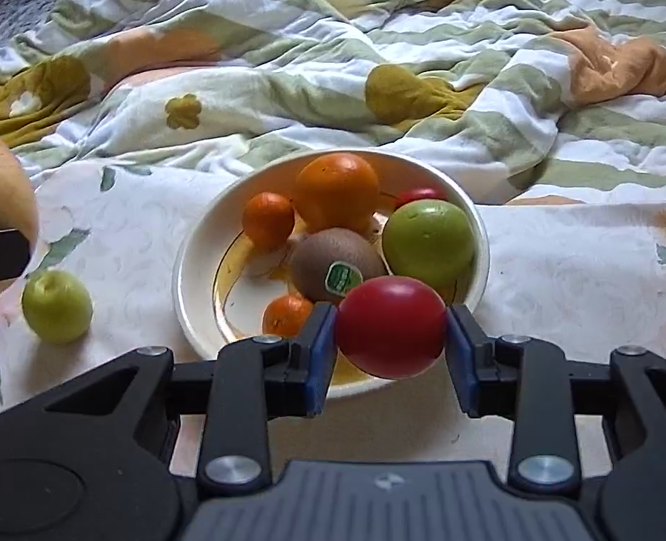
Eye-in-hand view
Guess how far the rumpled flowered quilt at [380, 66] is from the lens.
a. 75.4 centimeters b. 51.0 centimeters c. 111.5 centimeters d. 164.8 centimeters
a.
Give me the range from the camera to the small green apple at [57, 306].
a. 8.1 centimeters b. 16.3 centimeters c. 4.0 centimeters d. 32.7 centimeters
d.
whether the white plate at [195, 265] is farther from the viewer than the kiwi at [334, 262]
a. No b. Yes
b.
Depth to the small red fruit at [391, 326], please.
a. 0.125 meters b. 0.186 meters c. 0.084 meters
a.
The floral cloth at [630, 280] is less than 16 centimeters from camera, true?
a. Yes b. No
b.
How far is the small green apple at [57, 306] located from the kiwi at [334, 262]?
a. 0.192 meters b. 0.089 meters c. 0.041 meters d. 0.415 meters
a.
